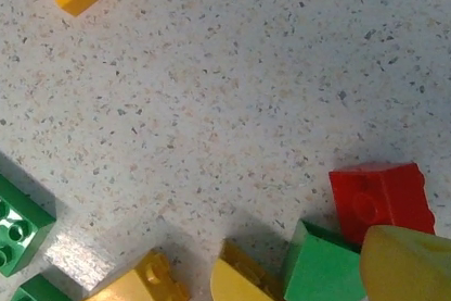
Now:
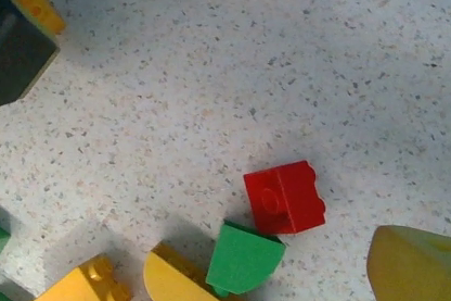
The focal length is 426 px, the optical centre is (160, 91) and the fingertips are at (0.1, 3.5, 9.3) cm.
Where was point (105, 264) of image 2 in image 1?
[162, 262]
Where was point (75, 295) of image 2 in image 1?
[130, 298]
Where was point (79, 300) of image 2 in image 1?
out of view
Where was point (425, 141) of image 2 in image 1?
out of view
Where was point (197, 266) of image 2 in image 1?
[267, 271]
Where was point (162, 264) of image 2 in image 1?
[231, 273]
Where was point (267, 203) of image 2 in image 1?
[360, 209]
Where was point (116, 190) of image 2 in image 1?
[175, 178]
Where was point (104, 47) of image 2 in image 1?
[164, 10]
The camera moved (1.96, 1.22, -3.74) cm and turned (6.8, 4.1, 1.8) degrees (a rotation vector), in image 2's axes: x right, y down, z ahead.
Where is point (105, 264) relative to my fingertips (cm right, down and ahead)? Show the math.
In image 1: (162, 262)
Lens distortion: small
Corrected for the turn = (162, 262) rotated by (-6.8, -4.1, -1.8) degrees = (137, 325)
Parallax in y = 325 - 264 = 61 px
Pixels from centre = 325 - 91 = 234 px
Depth = (focal length · move down - pixels from centre · move ahead) / parallax = (426 · 1.22 - 234 · (-3.74)) / 61 = (519.72 - (-875.16)) / 61 = 1394.88 / 61 = 22.9 cm
Right of the camera = (x - centre x) · depth / focal length = (105 - 160) · 22.9 / 426 = -3.0 cm
Down from the camera = (y - centre y) · depth / focal length = (264 - 91) · 22.9 / 426 = 9.3 cm
Offset = (right, down, depth) - fingertips = (-3.0, 9.3, 22.9) - (0.1, 3.5, 9.3) = (-3.1, 5.8, 13.6) cm
Would the fingertips close on that exact spot? no
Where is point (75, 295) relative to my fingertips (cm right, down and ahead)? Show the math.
In image 1: (130, 298)
Lens distortion: small
Corrected for the turn = (130, 298) rotated by (-6.8, -4.1, -1.8) degrees = (104, 368)
Parallax in y = 368 - 295 = 73 px
Pixels from centre = 368 - 91 = 277 px
Depth = (focal length · move down - pixels from centre · move ahead) / parallax = (426 · 1.22 - 277 · (-3.74)) / 73 = (519.72 - (-1035.98)) / 73 = 1555.7 / 73 = 21.3 cm
Right of the camera = (x - centre x) · depth / focal length = (75 - 160) · 21.3 / 426 = -4.2 cm
Down from the camera = (y - centre y) · depth / focal length = (295 - 91) · 21.3 / 426 = 10.2 cm
Offset = (right, down, depth) - fingertips = (-4.2, 10.2, 21.3) - (0.1, 3.5, 9.3) = (-4.3, 6.7, 12.0) cm
Would the fingertips close on that exact spot? no
